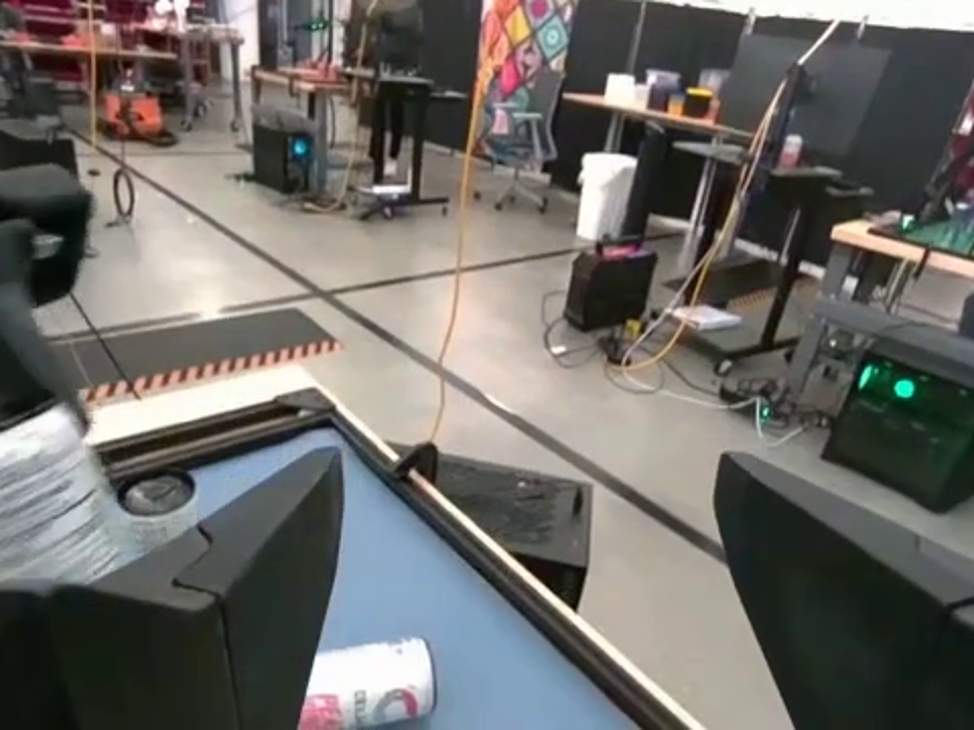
gripper-frame offset to the fallen can located at (368,686)?
Options: right: 9.4cm / down: 32.6cm / forward: 26.2cm | right: 9.4cm / up: 32.6cm / forward: 26.2cm | left: 9.4cm / down: 32.6cm / forward: 26.2cm | left: 9.4cm / up: 32.6cm / forward: 26.2cm
left: 9.4cm / down: 32.6cm / forward: 26.2cm
